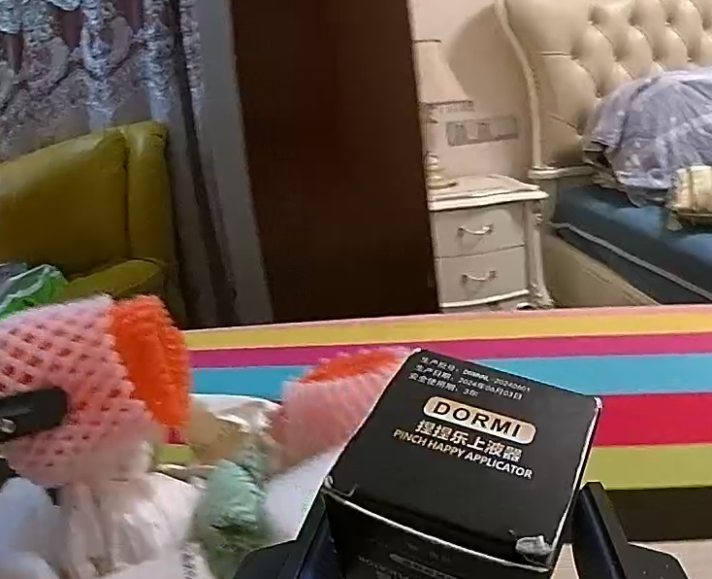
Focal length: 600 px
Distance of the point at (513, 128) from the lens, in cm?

about 205.5 centimeters

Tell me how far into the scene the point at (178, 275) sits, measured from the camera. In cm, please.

about 192.5 centimeters

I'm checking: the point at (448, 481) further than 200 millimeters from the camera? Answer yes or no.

no

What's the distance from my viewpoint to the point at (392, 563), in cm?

about 10.0 centimeters

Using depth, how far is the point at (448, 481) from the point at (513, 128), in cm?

about 212.4 centimeters

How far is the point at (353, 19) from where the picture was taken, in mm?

about 836 millimeters

